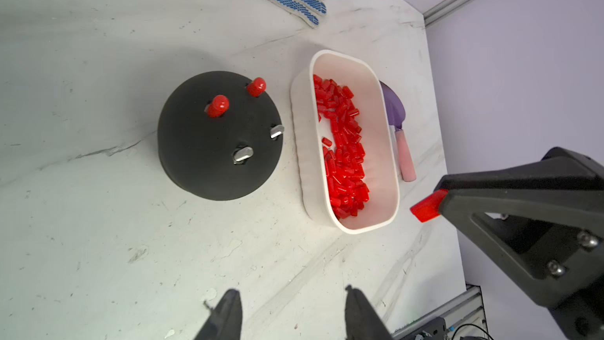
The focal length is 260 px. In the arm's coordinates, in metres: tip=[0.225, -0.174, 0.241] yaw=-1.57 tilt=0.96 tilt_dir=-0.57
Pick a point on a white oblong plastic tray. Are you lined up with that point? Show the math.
White oblong plastic tray: at (331, 65)
Going straight down, the gripper lands at: (162, 261)
Error right in the image ≈ 0.200 m
Error up in the image ≈ 0.266 m
Image right, in the arm's axes = (cos(yaw), sin(yaw)) = (cos(-1.57), sin(-1.57)) = (0.001, -1.000)
Image up, in the arm's axes = (-sin(yaw), cos(yaw)) = (1.000, 0.001)
Move = error right × image right + error up × image up = 0.200 × (0.001, -1.000) + 0.266 × (1.000, 0.001) = (0.266, -0.200) m
Target = tip + move = (0.225, -0.174) + (0.266, -0.200) = (0.491, -0.374) m
Length of the move = √(0.266² + (-0.200)²) = 0.333 m
Lined up (within 0.02 m)? 0.333 ≥ 0.02, so no
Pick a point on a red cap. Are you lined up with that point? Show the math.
Red cap: at (425, 210)
Going straight down, the gripper lands at: (162, 261)
Error right in the image ≈ 0.095 m
Error up in the image ≈ 0.036 m
Image right, in the arm's axes = (cos(yaw), sin(yaw)) = (cos(-1.57), sin(-1.57)) = (0.001, -1.000)
Image up, in the arm's axes = (-sin(yaw), cos(yaw)) = (1.000, 0.001)
Move = error right × image right + error up × image up = 0.095 × (0.001, -1.000) + 0.036 × (1.000, 0.001) = (0.036, -0.095) m
Target = tip + move = (0.225, -0.174) + (0.036, -0.095) = (0.261, -0.269) m
Length of the move = √(0.036² + (-0.095)²) = 0.102 m
Lined up (within 0.02 m)? 0.102 ≥ 0.02, so no
